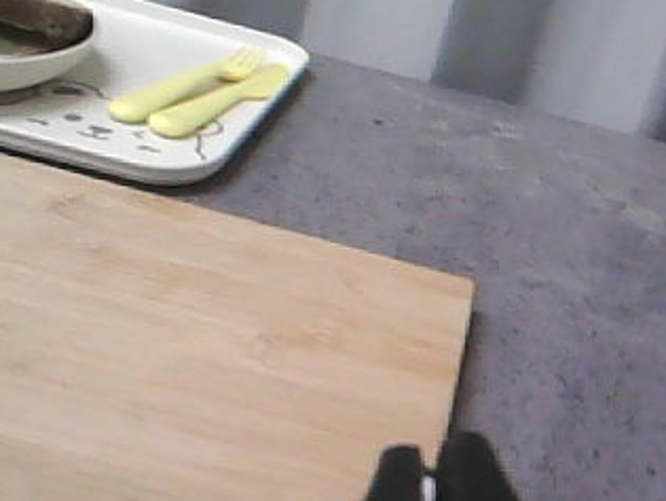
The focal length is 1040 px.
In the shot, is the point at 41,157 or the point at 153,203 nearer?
the point at 153,203

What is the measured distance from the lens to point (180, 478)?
30.1 cm

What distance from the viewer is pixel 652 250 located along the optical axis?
0.563 metres

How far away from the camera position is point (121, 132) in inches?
21.85

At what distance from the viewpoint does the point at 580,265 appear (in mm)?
525

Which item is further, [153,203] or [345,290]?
[153,203]

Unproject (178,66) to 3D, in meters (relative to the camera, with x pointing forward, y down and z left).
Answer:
(0.668, -0.116, 0.097)

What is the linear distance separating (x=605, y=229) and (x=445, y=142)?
126 mm

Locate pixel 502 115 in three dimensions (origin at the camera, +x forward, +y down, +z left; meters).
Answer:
(0.731, -0.096, -0.120)

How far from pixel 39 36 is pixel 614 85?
0.405 m

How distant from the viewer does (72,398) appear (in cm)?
32.7

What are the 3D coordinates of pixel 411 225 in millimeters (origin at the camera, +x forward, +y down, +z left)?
(530, -13, -40)

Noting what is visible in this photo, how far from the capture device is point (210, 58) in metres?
0.692

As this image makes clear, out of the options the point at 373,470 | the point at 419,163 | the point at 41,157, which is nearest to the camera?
the point at 373,470

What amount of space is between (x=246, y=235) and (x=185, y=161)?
0.349ft

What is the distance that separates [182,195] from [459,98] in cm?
30.1

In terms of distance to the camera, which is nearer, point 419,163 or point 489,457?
point 489,457

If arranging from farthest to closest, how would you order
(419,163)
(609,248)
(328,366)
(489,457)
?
(419,163) → (609,248) → (328,366) → (489,457)

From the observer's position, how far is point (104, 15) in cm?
72.6

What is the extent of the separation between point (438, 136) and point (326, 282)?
0.872ft

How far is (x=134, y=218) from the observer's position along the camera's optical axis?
439 millimetres

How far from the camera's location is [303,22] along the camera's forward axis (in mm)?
810

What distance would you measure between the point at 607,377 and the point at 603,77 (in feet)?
1.261
